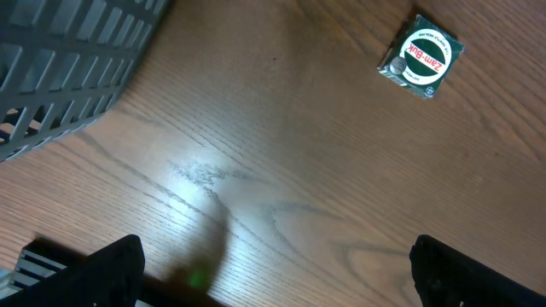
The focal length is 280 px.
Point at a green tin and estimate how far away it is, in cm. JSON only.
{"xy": [423, 52], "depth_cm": 28.6}
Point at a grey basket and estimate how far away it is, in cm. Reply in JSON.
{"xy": [74, 42], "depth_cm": 16.0}
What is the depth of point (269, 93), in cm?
31.5
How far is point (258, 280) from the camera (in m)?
0.369
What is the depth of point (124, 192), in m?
0.336
